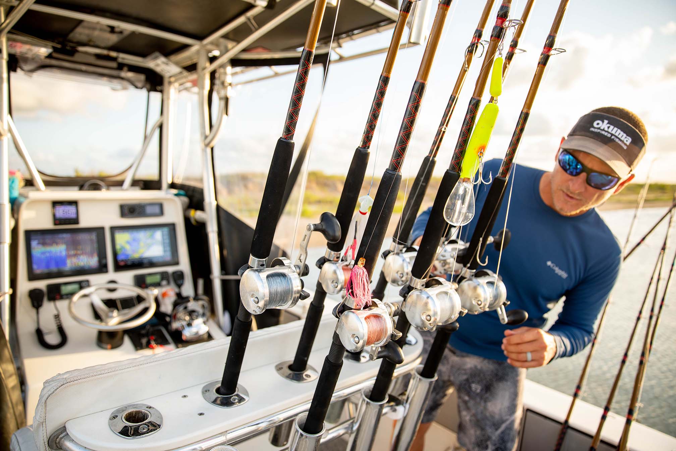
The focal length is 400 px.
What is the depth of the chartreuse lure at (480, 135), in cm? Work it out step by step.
Edges: (502, 58), (447, 223)
True span ≈ 36.6 cm
Span in pixels = √((502 - 447)² + (223 - 58)²) = 174 px
Depth = focal length × true span / span in pixels = 400 × 36.6 / 174 = 84.1 cm
